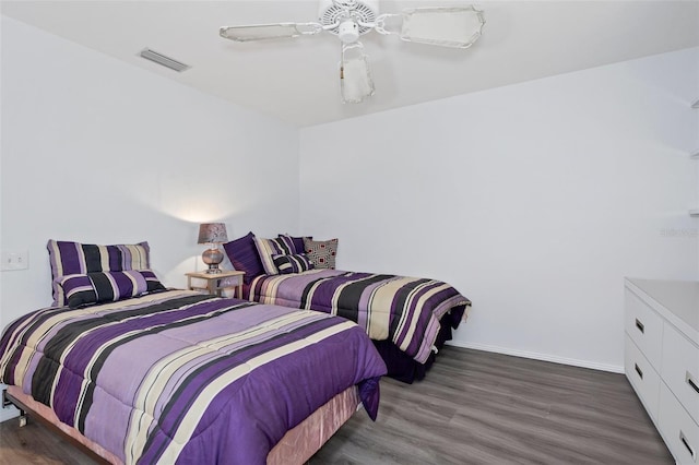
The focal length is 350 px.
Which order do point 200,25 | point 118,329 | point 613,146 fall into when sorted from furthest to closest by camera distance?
point 613,146
point 200,25
point 118,329

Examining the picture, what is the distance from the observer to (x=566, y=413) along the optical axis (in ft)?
7.42

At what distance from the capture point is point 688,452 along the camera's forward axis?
150 cm

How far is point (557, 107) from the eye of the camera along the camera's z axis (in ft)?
10.2

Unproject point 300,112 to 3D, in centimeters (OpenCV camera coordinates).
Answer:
(-57, -140, 414)

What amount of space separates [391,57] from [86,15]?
2.07 metres

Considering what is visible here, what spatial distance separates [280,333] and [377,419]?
0.97m

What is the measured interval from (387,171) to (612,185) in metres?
2.09

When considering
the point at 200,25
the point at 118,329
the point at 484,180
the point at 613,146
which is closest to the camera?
the point at 118,329

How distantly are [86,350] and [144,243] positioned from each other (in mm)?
1444

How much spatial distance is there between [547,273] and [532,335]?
591mm

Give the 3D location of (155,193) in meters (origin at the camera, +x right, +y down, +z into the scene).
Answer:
(-1.69, -0.34, 3.08)

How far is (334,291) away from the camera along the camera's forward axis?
3.05 m

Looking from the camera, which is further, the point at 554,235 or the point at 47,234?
the point at 554,235

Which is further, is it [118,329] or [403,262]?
[403,262]

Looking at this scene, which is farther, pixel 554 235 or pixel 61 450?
pixel 554 235

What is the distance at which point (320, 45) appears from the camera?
8.44ft

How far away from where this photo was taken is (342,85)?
2.20m

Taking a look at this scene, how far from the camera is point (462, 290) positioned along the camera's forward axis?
3557 millimetres

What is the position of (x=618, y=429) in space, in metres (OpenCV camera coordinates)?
(1.59, 1.16, 2.08)

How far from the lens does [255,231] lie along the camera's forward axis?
13.5 feet

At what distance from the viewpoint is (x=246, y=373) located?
4.38 feet

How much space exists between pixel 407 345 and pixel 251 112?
306 cm
